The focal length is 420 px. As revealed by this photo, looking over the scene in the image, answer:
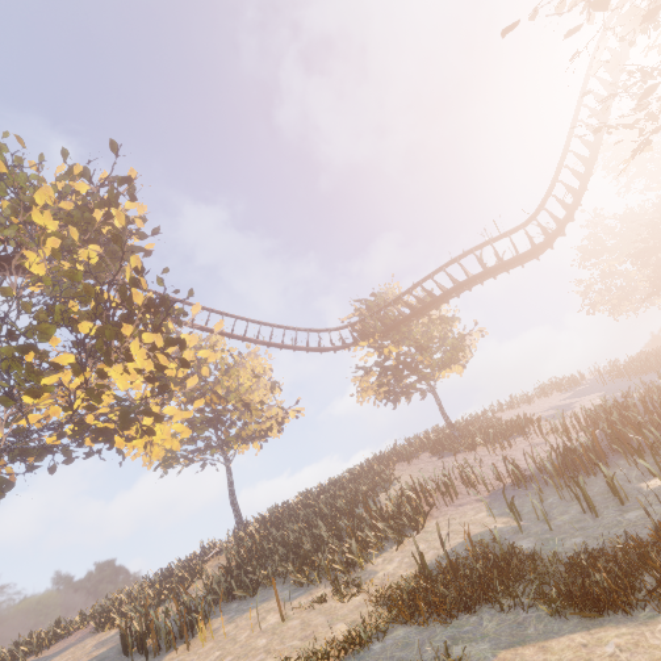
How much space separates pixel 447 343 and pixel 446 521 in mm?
13327

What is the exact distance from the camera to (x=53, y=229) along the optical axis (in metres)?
16.3

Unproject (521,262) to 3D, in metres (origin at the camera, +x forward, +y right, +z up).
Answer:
(21.37, 9.78, 3.55)

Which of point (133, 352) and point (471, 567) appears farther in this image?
point (133, 352)

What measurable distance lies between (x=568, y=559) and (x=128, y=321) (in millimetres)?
13245

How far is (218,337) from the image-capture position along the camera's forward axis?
105 feet

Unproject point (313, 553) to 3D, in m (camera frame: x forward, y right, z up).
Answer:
(15.77, -0.62, -8.12)

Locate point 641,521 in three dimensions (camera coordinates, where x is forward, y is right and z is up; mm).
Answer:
(8507, 6197, -3771)

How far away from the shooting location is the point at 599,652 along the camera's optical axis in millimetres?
5335

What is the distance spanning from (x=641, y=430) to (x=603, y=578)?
7577mm

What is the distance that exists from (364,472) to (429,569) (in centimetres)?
1960

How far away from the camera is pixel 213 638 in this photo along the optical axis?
12349 mm

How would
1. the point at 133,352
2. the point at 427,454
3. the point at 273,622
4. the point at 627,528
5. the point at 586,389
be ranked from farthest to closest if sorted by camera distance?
the point at 586,389, the point at 427,454, the point at 133,352, the point at 273,622, the point at 627,528

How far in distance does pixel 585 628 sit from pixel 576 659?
0.69 metres

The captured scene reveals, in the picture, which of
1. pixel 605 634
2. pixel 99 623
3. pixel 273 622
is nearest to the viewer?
pixel 605 634

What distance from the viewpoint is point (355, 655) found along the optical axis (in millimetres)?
7961

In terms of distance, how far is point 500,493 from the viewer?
1477 cm

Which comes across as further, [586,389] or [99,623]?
[586,389]

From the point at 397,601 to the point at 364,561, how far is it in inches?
210

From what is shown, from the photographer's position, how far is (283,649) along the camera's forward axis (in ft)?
31.5

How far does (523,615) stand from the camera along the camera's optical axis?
6938 mm

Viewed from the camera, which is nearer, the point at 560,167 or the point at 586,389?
the point at 560,167

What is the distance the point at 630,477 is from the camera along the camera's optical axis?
1113 centimetres
